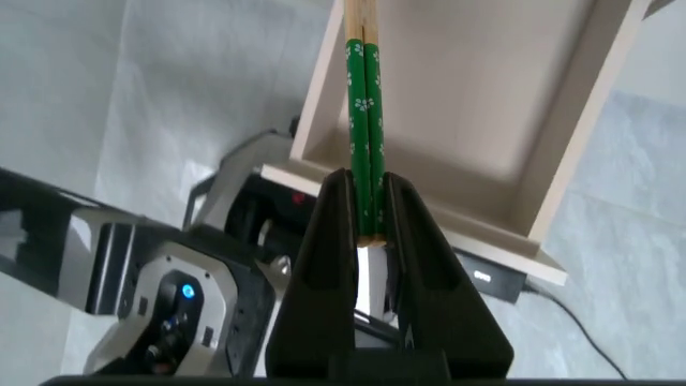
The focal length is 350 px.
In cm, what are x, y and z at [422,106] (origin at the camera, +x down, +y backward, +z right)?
(-14.0, -58.3, 13.3)

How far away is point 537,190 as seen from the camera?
0.47m

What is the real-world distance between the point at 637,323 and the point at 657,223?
25.5cm

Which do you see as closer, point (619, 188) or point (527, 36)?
point (527, 36)

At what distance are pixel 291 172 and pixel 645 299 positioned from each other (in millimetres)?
937

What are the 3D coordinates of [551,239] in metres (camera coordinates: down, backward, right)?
(0.121, -0.885, 0.525)

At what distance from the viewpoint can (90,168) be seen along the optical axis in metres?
1.19

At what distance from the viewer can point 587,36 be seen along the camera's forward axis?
0.48 meters

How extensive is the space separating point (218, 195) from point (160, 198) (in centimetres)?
46.3

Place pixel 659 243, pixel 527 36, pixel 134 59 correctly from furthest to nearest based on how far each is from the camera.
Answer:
pixel 134 59 > pixel 659 243 > pixel 527 36

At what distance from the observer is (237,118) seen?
1.04 metres

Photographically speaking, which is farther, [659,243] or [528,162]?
[659,243]

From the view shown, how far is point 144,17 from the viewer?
1.07 metres

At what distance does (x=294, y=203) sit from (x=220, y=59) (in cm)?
51.2

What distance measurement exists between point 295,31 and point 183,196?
2.068 feet

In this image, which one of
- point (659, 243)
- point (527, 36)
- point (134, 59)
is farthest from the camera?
point (134, 59)

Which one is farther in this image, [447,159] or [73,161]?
[73,161]

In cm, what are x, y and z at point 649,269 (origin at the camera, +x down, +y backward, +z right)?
(18.6, -84.0, 73.2)

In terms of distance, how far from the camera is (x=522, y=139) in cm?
55.0

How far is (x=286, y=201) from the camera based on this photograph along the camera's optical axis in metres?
0.85

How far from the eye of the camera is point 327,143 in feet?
1.96

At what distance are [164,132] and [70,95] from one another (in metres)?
0.27

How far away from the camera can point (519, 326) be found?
94.2 centimetres
